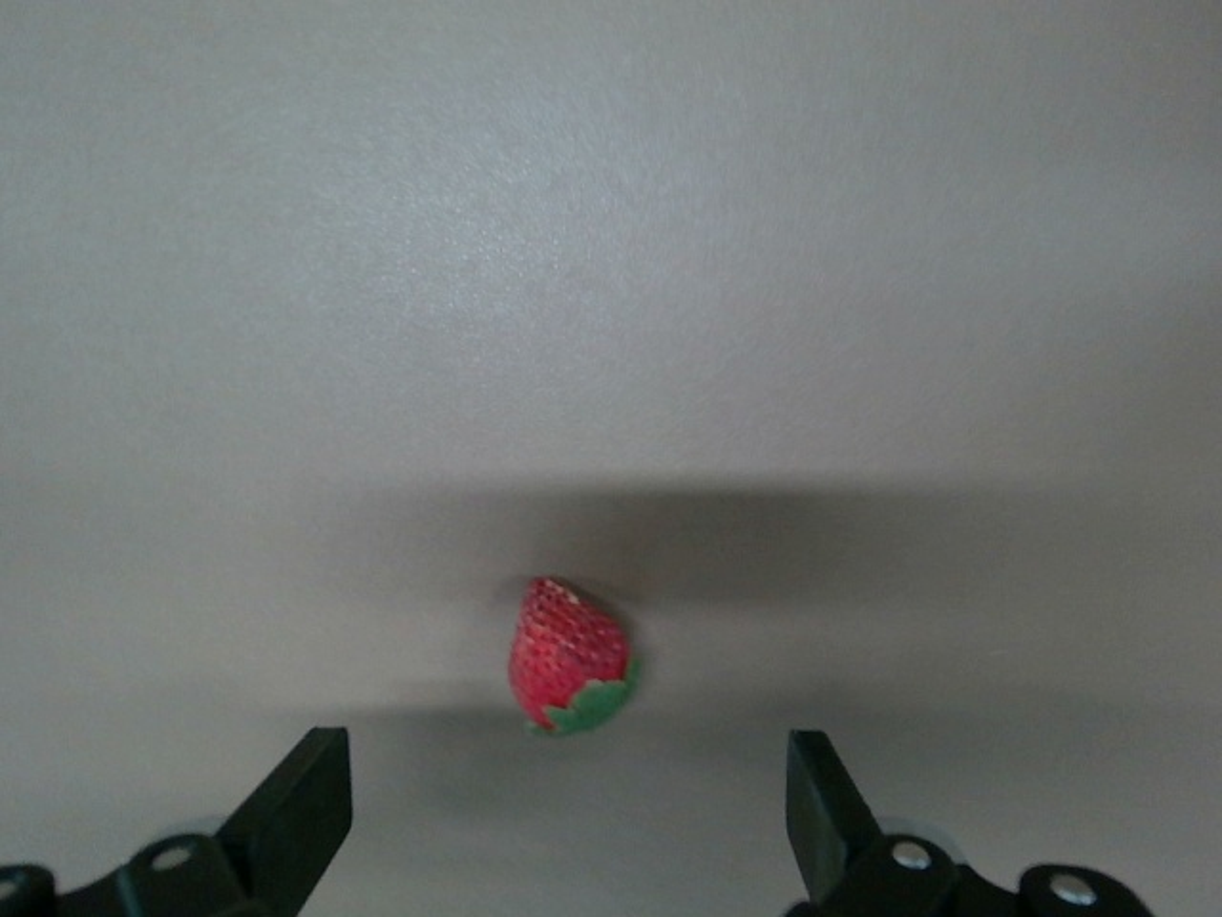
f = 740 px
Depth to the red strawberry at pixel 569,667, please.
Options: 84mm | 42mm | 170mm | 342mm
170mm
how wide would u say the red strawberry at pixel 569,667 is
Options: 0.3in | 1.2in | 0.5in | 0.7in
1.2in
